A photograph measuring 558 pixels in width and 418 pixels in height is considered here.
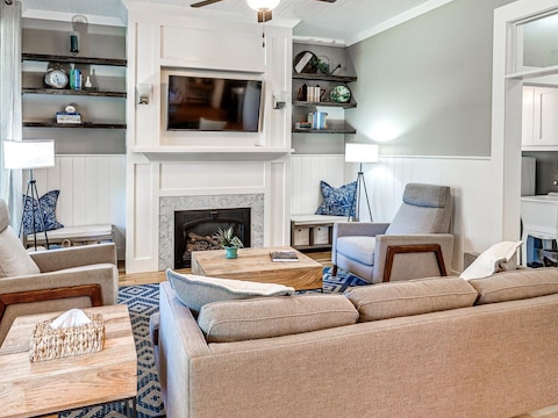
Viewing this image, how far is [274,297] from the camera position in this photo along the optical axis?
1.76 metres

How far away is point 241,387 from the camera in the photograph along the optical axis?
4.98 ft

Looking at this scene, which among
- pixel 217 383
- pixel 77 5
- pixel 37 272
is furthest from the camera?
pixel 77 5

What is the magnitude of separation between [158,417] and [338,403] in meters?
1.07

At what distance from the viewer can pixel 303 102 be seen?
5780 millimetres

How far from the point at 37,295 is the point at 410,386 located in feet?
6.77

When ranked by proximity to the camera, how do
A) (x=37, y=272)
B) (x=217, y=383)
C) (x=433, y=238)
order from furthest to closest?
1. (x=433, y=238)
2. (x=37, y=272)
3. (x=217, y=383)

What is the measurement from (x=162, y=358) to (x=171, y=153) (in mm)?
3277

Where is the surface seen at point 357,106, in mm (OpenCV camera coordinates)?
(1016, -1330, 6000)

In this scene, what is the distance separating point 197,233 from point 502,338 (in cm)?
393

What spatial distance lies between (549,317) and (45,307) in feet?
8.36

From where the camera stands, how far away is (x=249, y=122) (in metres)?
5.32

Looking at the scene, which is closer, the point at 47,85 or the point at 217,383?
the point at 217,383

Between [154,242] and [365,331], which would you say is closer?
[365,331]

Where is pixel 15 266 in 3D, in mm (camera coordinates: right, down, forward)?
(-1529, 331, 2884)

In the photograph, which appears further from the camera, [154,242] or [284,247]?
[154,242]

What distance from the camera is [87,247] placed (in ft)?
11.5

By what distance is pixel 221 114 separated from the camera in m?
5.21

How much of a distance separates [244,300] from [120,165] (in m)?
4.15

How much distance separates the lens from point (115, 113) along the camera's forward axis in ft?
17.8

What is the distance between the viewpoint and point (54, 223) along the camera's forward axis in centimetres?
507

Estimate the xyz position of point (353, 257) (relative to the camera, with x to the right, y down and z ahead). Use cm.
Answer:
(68, 43, 425)

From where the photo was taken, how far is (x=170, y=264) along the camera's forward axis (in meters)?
5.21
